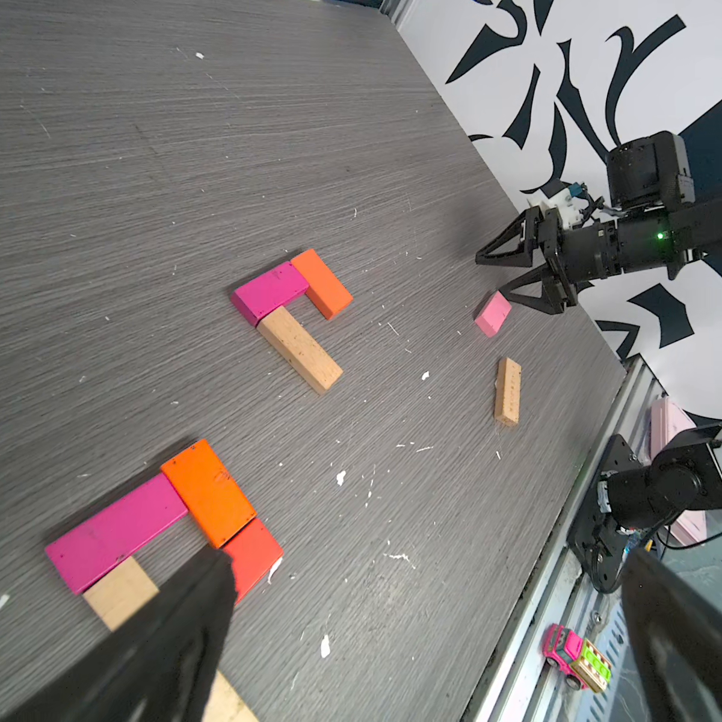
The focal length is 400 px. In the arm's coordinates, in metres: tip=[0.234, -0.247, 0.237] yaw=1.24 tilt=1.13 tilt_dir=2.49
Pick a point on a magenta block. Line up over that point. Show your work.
Magenta block: at (115, 532)
Where the gripper would land: (221, 603)
Gap right in the picture: about -0.067 m
Gap up in the picture: about 0.032 m
Picture right, in the arm's axes = (cos(yaw), sin(yaw)) = (cos(1.24), sin(1.24)) = (0.325, 0.946)
Picture up, in the arm's axes = (-sin(yaw), cos(yaw)) = (-0.946, 0.325)
Move = gap right * picture right + gap up * picture up = -0.067 * (0.325, 0.946) + 0.032 * (-0.946, 0.325) = (-0.052, -0.053) m
Goal = tip + move = (0.234, -0.247) + (-0.052, -0.053) = (0.182, -0.300) m
Length of the move = sqrt((-0.052)^2 + (-0.053)^2) = 0.074 m
Lined up before moving (within 0.02 m)? 0.074 >= 0.02, so no
